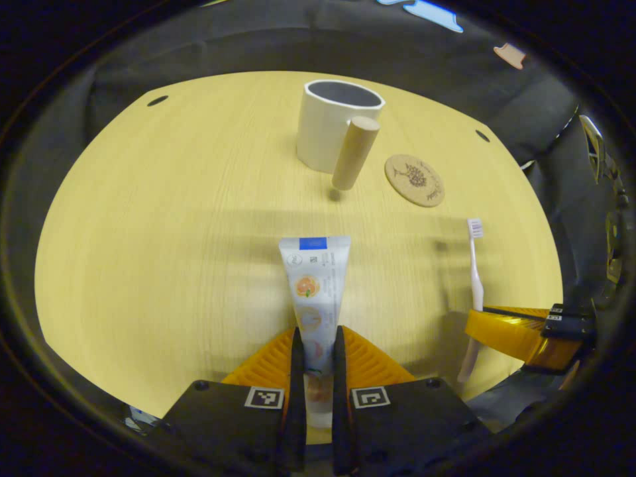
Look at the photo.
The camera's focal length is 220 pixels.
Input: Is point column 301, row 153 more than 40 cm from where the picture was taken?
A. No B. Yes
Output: A.
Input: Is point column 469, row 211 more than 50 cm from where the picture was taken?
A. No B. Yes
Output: A.
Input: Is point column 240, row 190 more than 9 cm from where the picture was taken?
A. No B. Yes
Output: B.
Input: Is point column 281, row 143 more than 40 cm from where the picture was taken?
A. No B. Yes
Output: A.
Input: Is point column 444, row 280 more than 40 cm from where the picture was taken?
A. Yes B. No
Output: B.
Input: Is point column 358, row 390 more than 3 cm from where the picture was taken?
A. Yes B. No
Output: A.
